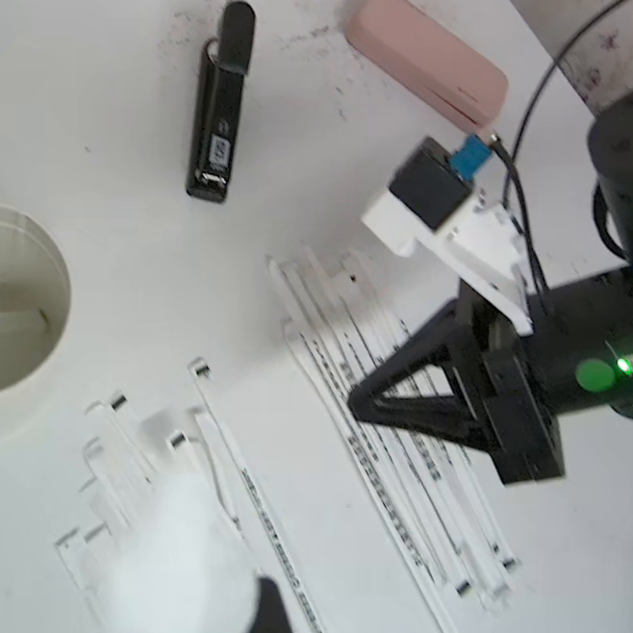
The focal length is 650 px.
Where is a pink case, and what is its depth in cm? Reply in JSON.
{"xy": [444, 71], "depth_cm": 61.8}
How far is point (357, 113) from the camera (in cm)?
59.8
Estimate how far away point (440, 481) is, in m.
0.469
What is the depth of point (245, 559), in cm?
40.8
